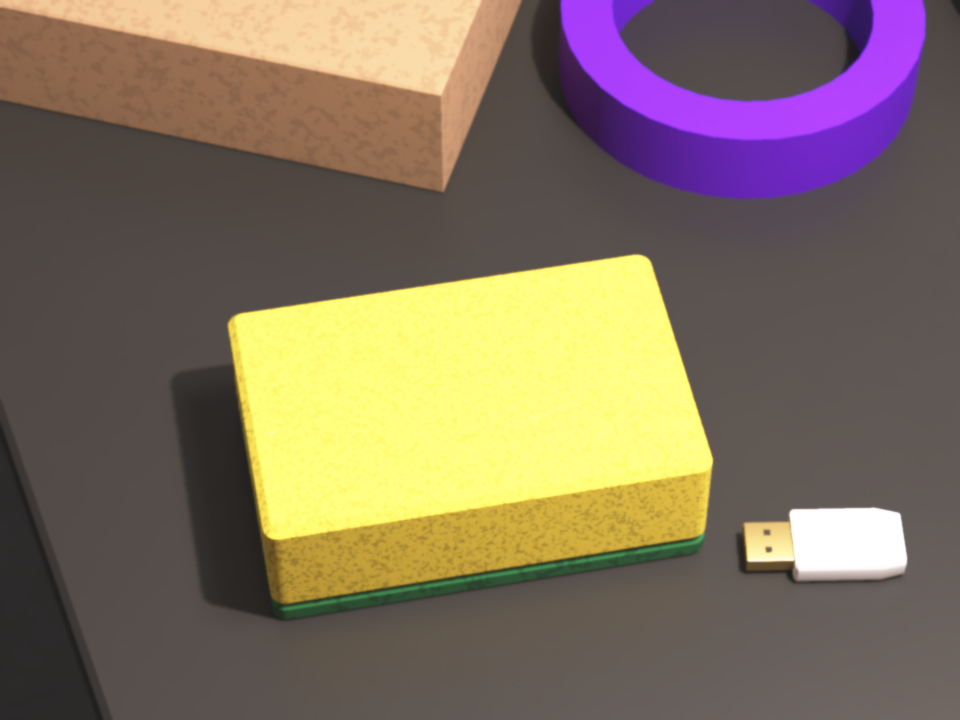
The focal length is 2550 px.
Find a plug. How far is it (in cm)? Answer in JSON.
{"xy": [828, 545], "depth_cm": 64.0}
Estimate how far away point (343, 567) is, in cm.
62.2
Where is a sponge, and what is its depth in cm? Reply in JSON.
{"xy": [468, 435], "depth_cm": 62.5}
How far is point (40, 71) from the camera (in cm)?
73.7
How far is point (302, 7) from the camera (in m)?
0.719
